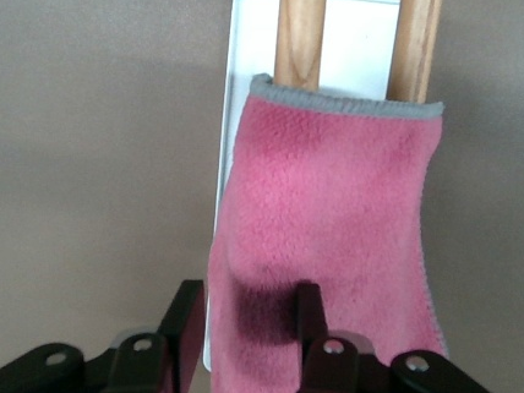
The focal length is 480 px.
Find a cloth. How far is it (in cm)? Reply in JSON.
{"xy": [321, 202], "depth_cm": 15.3}
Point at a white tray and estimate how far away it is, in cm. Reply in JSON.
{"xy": [360, 26], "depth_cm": 26.3}
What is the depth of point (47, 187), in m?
0.292
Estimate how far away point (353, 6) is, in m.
0.262
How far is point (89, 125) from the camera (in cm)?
28.4
